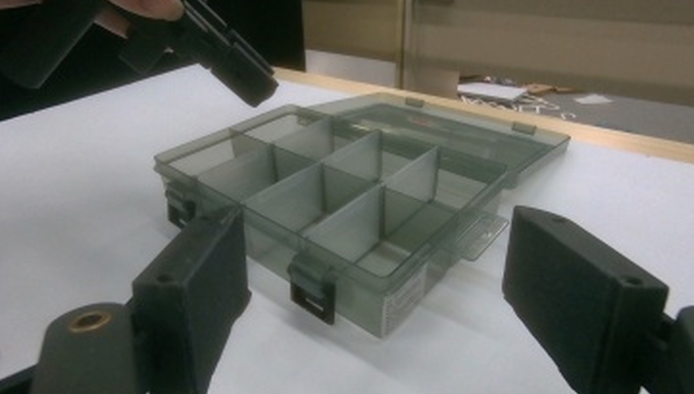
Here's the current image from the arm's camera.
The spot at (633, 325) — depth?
0.068m.
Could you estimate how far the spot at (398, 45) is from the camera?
1.780m.
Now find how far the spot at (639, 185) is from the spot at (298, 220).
0.253m.
